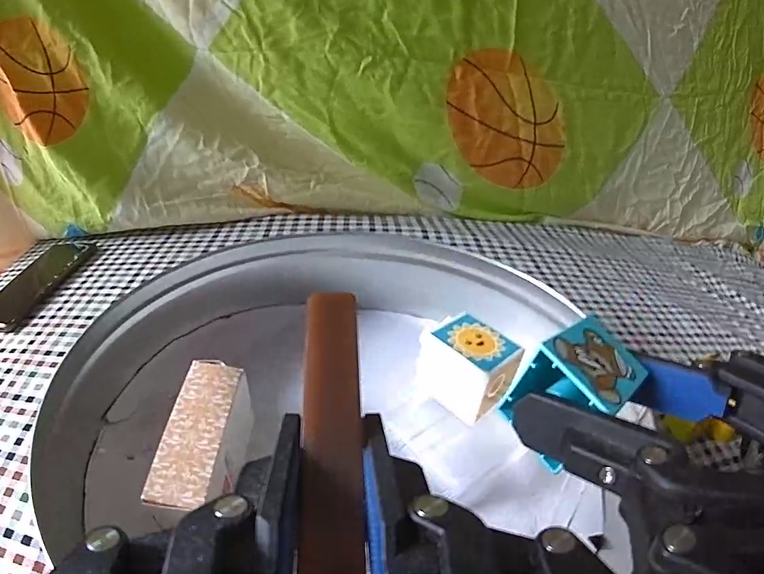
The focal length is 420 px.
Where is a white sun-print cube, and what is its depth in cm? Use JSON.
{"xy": [473, 364], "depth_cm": 17.0}
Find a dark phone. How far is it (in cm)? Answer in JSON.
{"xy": [34, 285], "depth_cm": 33.8}
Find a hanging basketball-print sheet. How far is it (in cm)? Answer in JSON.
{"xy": [344, 26], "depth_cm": 32.2}
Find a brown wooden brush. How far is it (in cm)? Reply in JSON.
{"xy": [330, 401], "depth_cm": 11.3}
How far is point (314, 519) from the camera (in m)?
0.093
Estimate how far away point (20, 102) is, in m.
0.307
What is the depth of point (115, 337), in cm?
20.4
